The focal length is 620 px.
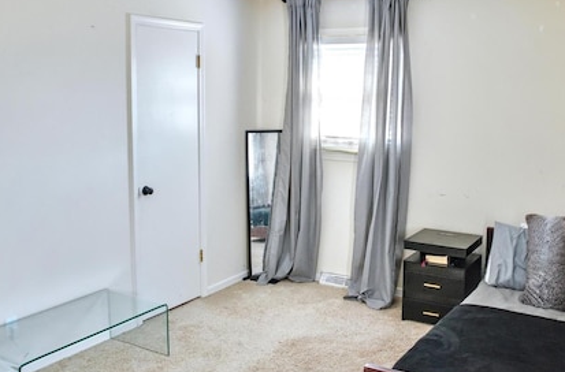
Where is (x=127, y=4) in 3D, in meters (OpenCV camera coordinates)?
(-1.01, -1.19, 4.06)

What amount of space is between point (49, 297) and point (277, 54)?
262 cm

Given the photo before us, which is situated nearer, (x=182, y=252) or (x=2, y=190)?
(x=2, y=190)

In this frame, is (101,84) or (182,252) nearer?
(101,84)

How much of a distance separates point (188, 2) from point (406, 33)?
5.35 feet

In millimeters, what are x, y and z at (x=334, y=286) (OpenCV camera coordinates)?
(431, 821, 5099)

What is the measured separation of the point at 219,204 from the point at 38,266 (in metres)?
1.61

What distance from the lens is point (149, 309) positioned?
12.6ft

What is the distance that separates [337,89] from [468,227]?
4.97 feet

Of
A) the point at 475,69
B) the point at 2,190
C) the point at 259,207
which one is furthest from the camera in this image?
the point at 259,207

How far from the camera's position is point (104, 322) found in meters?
3.78

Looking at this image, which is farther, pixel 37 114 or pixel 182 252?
pixel 182 252

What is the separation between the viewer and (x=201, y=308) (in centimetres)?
469

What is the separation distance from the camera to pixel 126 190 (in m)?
4.22

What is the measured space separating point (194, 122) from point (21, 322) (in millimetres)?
1816

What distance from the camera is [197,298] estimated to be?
489cm

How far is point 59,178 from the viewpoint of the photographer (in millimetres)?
3781

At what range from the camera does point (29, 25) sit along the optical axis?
11.6 feet

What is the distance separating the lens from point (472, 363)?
266 centimetres

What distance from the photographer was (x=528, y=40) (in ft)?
13.4

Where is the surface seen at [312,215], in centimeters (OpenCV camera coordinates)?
(25, 24, 511)

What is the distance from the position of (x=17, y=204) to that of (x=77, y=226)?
0.43 metres

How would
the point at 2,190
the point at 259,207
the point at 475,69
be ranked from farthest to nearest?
the point at 259,207, the point at 475,69, the point at 2,190
